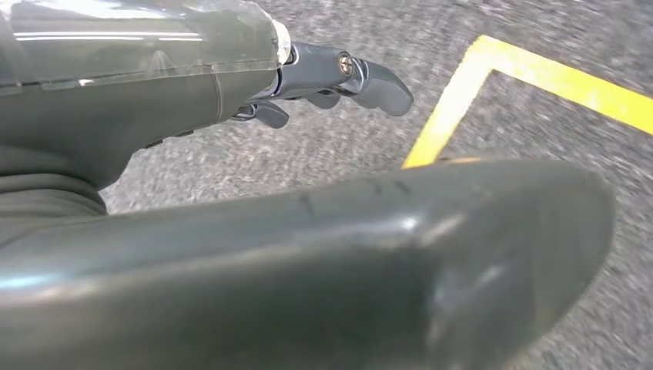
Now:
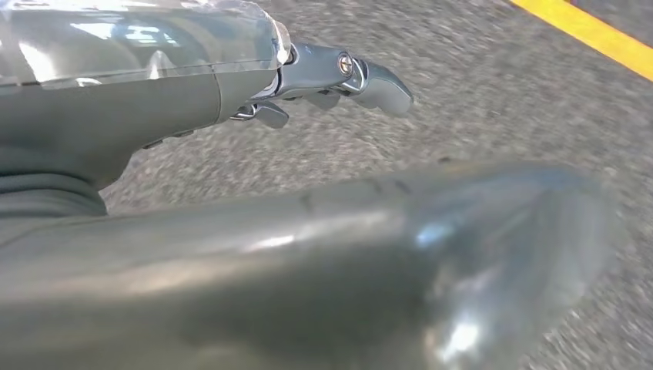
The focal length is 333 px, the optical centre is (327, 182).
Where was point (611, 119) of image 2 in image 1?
out of view
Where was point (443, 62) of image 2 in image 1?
out of view
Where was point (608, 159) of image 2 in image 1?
out of view
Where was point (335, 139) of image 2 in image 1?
[362, 29]
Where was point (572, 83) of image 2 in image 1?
out of view
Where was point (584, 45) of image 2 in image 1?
out of view
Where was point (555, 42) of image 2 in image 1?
out of view
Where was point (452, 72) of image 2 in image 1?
out of view
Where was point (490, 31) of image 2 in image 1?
out of view
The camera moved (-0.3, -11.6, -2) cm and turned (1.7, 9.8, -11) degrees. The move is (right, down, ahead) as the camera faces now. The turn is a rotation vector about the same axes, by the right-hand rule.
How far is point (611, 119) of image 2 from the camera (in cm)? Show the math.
In image 1: out of view, so can't triangulate
Depth by eye ≈ 41.1 cm
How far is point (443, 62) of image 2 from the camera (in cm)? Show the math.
In image 1: out of view, so can't triangulate
Depth by eye ≈ 42.8 cm
